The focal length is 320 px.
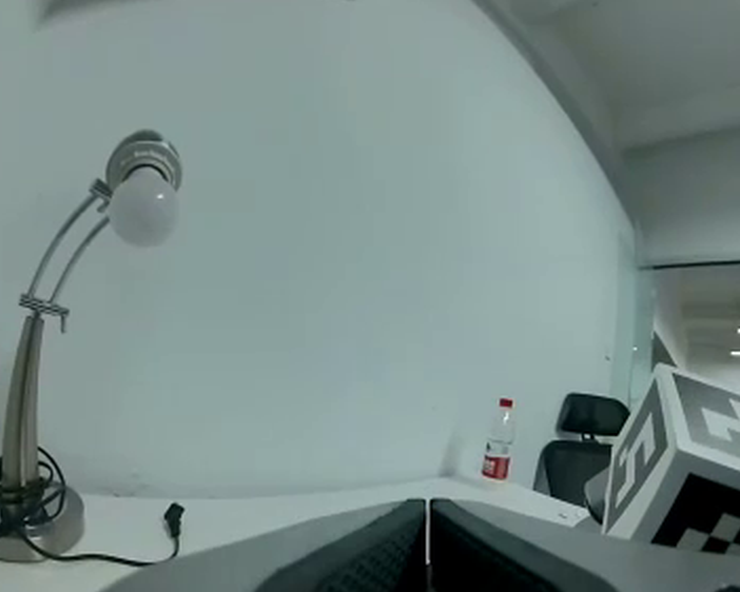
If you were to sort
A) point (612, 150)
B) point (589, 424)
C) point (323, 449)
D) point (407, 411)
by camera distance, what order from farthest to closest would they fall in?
point (612, 150) > point (589, 424) > point (407, 411) > point (323, 449)

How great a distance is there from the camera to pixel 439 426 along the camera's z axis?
0.710 meters

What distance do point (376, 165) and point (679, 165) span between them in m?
2.917

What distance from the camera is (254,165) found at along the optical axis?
1.775ft

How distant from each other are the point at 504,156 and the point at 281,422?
98.8 cm

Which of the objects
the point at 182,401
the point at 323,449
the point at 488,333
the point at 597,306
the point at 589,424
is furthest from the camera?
the point at 597,306

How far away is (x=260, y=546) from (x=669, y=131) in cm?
340.0

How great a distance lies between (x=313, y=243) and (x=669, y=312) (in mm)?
4306

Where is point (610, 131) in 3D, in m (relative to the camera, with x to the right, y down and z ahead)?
(1.905, -1.456, 2.094)

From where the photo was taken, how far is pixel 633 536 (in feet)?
0.189

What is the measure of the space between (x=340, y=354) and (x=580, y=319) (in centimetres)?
115.1

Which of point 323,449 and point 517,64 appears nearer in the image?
point 323,449

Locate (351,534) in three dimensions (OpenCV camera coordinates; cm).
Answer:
(-0.7, 6.3, 7.1)

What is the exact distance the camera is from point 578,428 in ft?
3.446

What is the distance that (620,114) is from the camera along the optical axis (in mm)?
2019

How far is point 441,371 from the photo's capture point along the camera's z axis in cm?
72.9

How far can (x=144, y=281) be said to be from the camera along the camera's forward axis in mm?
440

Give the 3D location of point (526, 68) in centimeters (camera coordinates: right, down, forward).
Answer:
(60.6, -98.6, 112.2)

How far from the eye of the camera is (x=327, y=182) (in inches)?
24.16

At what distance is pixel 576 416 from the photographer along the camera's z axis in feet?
3.486

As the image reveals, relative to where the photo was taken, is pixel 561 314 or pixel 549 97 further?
pixel 549 97

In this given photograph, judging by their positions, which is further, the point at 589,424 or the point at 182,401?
the point at 589,424

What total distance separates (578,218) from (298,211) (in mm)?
1282
